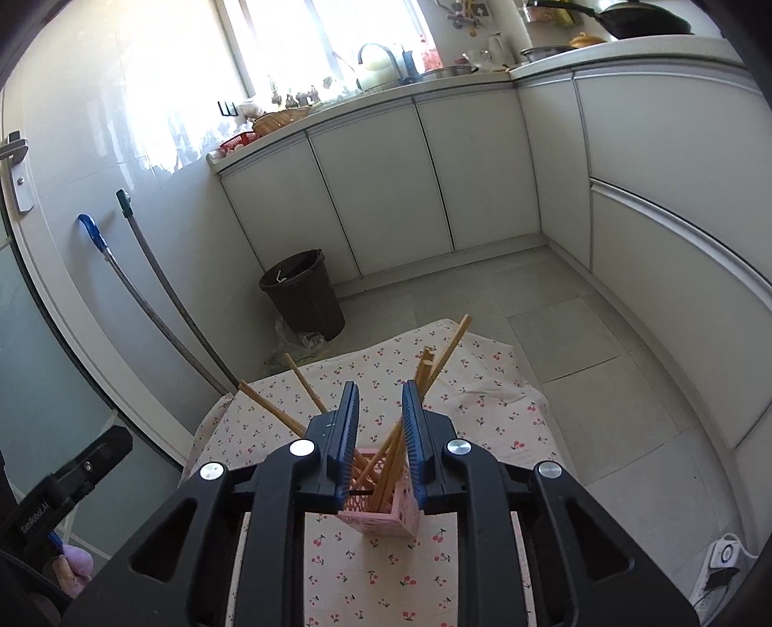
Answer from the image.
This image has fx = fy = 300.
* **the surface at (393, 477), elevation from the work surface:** 101 millimeters.
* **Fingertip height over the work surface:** 260 millimeters.
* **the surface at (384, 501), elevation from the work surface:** 66 millimeters.
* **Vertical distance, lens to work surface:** 361 millimeters.
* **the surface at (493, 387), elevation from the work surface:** 0 millimeters.
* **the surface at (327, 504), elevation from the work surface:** 290 millimeters.
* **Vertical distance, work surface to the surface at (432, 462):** 281 millimeters.
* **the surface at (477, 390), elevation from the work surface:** 0 millimeters.
